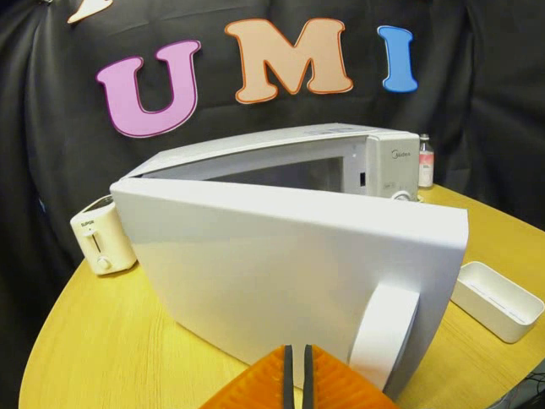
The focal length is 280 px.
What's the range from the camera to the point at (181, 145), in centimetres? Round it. About 70 cm
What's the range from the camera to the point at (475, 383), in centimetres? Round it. About 16 cm
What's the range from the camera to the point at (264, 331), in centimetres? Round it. About 19 cm
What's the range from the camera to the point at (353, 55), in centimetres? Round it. About 69 cm
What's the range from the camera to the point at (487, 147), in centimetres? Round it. About 81 cm
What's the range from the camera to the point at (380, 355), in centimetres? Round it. About 9 cm
